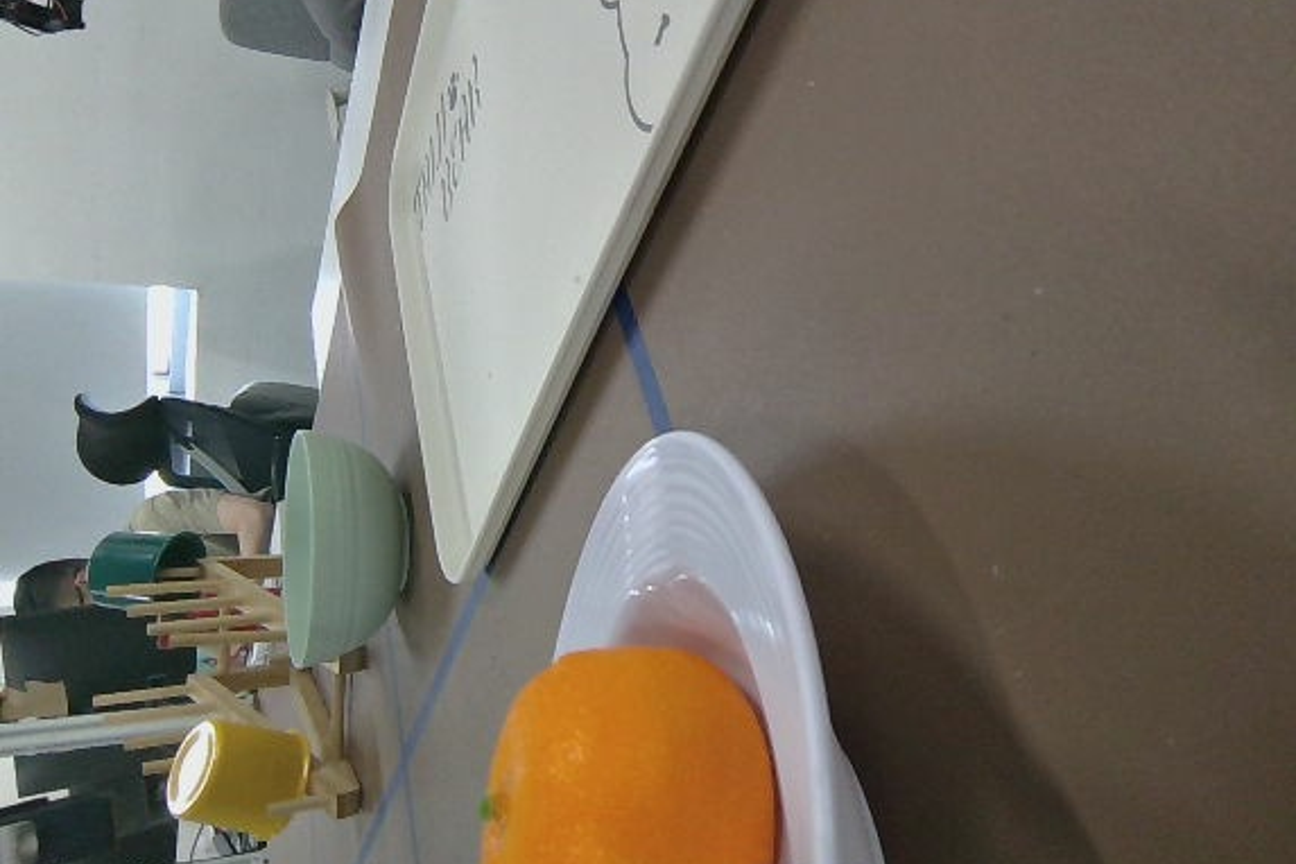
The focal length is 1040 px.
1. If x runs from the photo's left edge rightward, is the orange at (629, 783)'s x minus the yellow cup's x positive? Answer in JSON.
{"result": "yes"}
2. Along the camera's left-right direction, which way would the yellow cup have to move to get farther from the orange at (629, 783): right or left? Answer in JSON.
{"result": "left"}
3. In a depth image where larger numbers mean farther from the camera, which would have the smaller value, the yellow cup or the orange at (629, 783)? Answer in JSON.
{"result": "the orange"}
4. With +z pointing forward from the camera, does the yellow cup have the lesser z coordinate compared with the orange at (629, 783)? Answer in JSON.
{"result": "no"}
